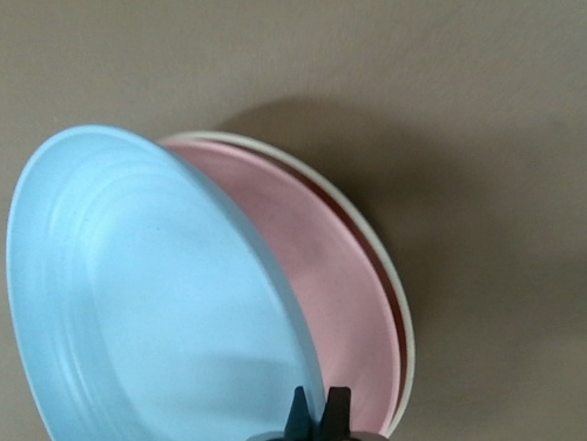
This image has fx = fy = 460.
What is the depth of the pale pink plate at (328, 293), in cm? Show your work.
Actual span ≈ 14.4 cm
Edge pixels: (233, 135), (408, 398)
Span in pixels = √((408 − 233)² + (398 − 135)²) = 316 px
Distance from the camera = focal length × actual span / span in pixels = 460 × 14.4 / 316 = 21.0 cm
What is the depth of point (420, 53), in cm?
18.8
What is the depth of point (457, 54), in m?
0.183
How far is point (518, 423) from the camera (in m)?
0.224
